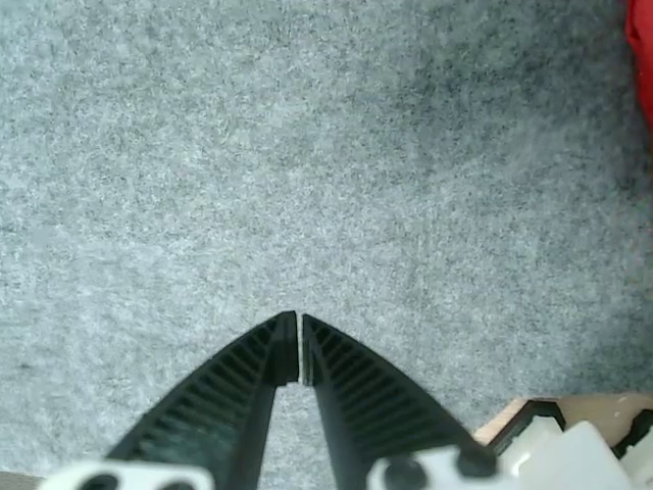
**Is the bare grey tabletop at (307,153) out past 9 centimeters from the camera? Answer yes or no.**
yes

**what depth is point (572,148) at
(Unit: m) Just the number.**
0.197

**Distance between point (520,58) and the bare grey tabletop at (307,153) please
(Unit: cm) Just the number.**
9.7

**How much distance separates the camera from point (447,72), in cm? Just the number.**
19.5

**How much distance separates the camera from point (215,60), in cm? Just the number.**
20.5

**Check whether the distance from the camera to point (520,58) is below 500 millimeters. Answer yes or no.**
yes

